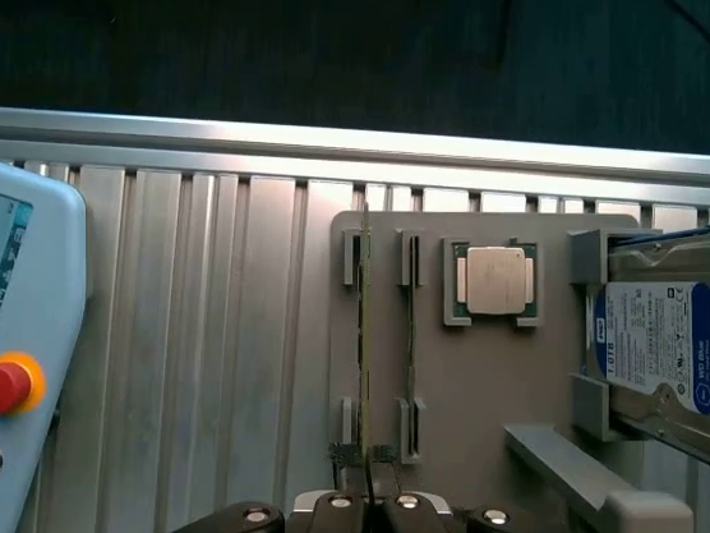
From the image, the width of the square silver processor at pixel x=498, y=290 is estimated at 3.8 cm.
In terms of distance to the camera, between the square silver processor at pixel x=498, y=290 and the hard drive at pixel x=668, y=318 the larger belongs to the square silver processor.
